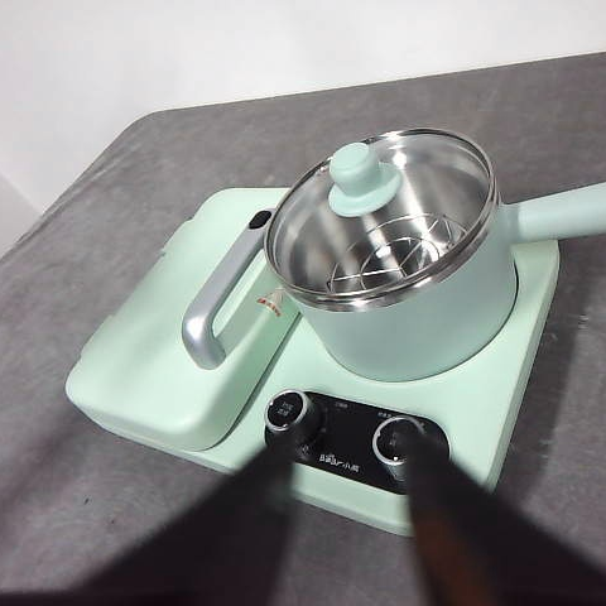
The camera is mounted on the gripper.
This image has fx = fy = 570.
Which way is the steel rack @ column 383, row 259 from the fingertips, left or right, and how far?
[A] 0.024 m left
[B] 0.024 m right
B

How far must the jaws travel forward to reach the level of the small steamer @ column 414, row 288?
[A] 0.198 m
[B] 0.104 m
A

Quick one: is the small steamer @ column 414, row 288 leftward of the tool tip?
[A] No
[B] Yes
A

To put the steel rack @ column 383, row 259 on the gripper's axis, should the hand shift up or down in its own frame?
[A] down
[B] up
A

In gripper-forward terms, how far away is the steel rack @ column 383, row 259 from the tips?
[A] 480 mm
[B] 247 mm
B

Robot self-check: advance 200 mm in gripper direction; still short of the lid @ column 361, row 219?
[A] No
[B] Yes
B

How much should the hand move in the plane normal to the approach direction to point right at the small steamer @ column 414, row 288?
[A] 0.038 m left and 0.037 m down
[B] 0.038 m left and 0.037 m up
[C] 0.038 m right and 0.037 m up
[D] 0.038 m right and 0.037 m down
D

